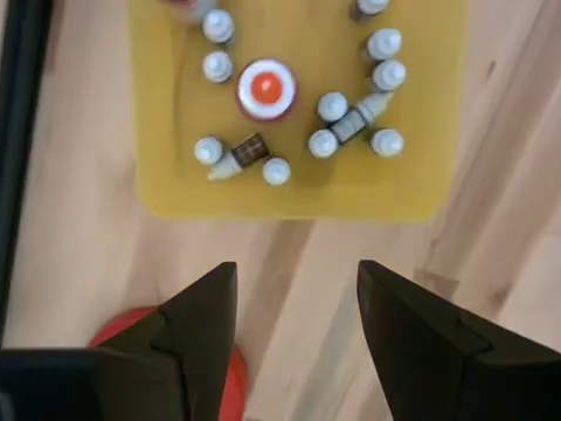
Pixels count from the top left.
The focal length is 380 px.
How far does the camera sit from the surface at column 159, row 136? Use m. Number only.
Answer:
0.278
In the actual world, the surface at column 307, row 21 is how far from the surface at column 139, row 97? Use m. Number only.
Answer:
0.131
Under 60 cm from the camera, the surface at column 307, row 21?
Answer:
yes
